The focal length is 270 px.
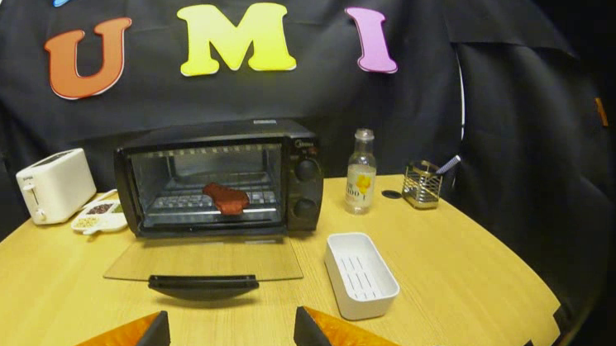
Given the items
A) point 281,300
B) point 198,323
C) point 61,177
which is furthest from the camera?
point 61,177

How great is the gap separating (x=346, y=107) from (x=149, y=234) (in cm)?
69.0

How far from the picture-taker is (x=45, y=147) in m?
0.512

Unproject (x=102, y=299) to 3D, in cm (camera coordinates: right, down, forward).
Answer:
(-26.9, 19.5, 23.8)

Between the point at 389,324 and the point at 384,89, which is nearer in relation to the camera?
the point at 389,324

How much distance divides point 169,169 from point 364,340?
1.937 feet

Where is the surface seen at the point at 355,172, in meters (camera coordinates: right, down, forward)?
(0.094, -0.003, 0.518)

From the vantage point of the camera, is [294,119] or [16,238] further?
[294,119]

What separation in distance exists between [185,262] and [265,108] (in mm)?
542

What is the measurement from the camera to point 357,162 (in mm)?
516

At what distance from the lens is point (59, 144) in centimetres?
53.3

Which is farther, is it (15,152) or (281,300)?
(15,152)

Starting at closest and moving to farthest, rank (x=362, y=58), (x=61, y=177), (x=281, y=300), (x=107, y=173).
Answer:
(x=281, y=300) < (x=61, y=177) < (x=107, y=173) < (x=362, y=58)

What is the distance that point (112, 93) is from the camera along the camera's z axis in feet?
1.888

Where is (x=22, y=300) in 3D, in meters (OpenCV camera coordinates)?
(-0.411, 0.212, 0.167)

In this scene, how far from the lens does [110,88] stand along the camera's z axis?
0.568m

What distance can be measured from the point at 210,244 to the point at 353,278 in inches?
9.58

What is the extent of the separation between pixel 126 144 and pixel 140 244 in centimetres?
20.5

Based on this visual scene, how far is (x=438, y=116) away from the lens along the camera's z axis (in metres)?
0.945

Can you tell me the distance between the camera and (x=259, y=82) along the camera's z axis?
720 mm

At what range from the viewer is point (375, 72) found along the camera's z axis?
0.818m

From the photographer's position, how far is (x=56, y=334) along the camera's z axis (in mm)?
147

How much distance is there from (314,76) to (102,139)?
2.200 ft
